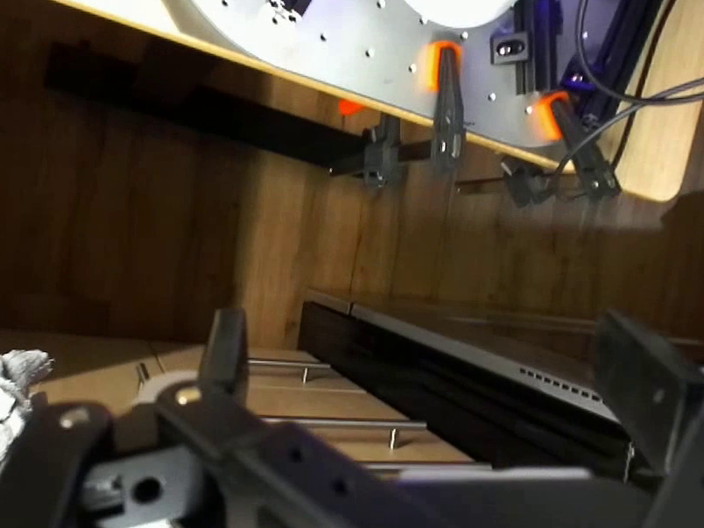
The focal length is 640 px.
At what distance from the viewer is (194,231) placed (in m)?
1.20

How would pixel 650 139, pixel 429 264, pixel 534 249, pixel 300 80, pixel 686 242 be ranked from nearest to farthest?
pixel 300 80, pixel 650 139, pixel 429 264, pixel 534 249, pixel 686 242

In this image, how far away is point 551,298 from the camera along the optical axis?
155.9 cm

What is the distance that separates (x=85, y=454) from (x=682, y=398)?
4.37 inches

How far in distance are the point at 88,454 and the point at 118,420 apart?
17 mm

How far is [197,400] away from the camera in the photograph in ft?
0.37

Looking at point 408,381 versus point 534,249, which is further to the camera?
point 534,249

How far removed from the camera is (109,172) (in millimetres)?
1133

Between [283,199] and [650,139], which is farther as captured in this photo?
[283,199]

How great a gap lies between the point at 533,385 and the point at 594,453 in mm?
104

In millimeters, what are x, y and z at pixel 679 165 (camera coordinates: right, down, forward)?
(315, -95, 648)

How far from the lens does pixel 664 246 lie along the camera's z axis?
1684 mm

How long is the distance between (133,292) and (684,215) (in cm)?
136.9

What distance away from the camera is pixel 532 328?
45.53 inches

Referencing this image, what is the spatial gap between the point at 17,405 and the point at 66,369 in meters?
0.43

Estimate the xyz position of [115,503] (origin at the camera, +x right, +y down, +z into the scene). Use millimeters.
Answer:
(-41, 41, 108)

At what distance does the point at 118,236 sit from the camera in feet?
3.77

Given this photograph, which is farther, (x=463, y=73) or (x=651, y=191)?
(x=651, y=191)

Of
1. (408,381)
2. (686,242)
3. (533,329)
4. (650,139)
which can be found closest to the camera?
(650,139)

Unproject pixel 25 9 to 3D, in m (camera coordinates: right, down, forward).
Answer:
(-0.554, -0.433, 1.059)

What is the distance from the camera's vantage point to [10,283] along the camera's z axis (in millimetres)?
1079

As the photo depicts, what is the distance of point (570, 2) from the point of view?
557mm

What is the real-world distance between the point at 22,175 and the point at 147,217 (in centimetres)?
22.2
